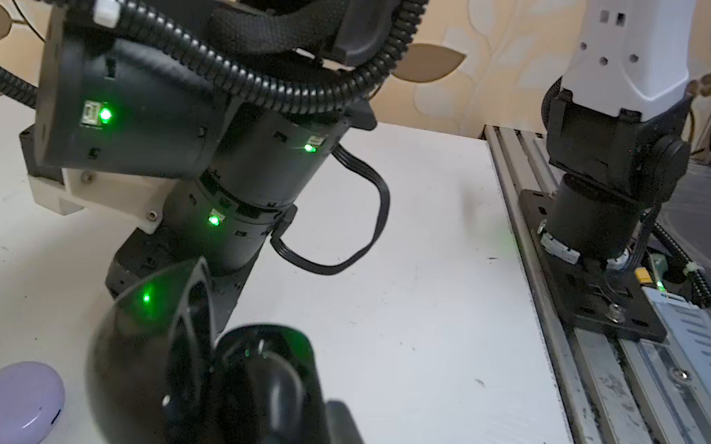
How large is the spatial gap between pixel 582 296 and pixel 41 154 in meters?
0.401

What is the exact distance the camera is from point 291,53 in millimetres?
171

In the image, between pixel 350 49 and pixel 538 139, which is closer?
pixel 350 49

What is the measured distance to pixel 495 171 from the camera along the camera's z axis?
2.025 ft

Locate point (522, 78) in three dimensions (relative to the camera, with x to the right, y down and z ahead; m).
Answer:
(0.237, -0.202, 0.719)

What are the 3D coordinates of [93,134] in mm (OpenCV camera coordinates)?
(-86, -27, 136)

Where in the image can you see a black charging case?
(243,396)

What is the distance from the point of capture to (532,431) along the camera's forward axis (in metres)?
0.317

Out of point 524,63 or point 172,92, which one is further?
point 524,63

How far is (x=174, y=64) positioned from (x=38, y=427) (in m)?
0.205

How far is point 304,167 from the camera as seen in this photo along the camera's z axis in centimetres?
19.6

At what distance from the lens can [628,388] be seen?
0.362m

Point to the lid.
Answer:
(135, 381)

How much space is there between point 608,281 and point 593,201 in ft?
0.204

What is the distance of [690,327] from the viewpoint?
0.423m

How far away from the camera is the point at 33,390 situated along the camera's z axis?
238 mm

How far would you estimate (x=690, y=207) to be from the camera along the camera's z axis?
59.9 centimetres

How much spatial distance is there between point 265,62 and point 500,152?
0.552 meters
